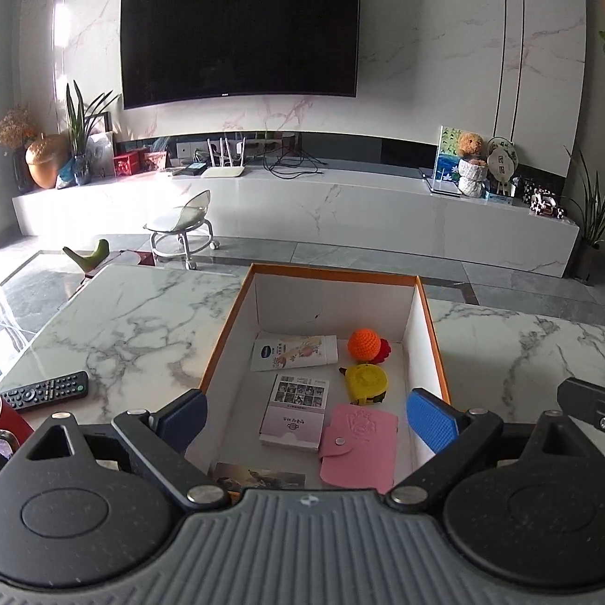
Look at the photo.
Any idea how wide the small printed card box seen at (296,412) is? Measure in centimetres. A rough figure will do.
6cm
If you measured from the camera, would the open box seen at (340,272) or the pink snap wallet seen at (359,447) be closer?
The pink snap wallet
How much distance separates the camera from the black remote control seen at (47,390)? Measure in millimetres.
374mm
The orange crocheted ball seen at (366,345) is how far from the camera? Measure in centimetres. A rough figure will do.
43cm
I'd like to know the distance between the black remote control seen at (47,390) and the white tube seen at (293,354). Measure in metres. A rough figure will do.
0.36m
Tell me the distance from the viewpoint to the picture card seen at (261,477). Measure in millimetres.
304mm
